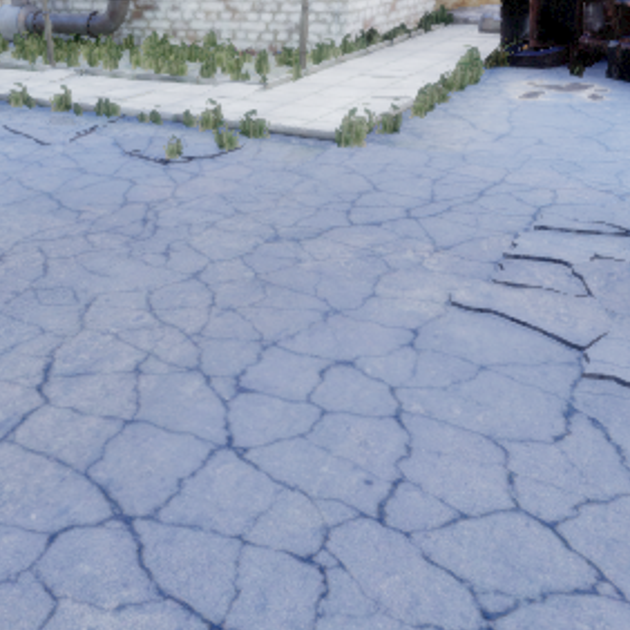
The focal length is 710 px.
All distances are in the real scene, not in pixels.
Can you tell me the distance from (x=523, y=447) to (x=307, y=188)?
5.03 meters

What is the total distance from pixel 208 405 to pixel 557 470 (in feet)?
6.78

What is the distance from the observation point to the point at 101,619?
3.16 metres

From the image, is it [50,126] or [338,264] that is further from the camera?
[50,126]

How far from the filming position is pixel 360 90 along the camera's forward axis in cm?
1432

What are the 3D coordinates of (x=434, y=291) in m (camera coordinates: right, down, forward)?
(0.95, -0.20, 6.45)

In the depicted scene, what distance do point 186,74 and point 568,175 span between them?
9.46m

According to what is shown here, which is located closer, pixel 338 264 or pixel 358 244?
pixel 338 264

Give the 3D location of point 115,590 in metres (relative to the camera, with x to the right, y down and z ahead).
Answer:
(-0.96, 1.33, 3.31)

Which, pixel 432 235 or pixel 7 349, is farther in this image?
pixel 432 235

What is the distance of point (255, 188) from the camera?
882 centimetres

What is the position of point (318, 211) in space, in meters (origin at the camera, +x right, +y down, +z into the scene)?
(-0.02, -1.16, 8.16)

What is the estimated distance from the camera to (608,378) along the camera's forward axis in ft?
17.1

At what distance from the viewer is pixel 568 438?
4714 millimetres

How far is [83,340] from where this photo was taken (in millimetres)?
5354

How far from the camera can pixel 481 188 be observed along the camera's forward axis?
8.99 meters

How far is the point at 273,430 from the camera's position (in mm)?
4541

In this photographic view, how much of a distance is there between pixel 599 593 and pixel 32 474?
2945mm

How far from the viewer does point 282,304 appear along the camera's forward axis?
19.9 ft

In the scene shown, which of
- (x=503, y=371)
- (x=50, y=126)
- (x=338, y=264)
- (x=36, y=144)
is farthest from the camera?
(x=50, y=126)

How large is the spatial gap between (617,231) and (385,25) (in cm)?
1447

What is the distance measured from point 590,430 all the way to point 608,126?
8207 millimetres

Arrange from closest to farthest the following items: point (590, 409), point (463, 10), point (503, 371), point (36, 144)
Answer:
point (590, 409)
point (503, 371)
point (36, 144)
point (463, 10)
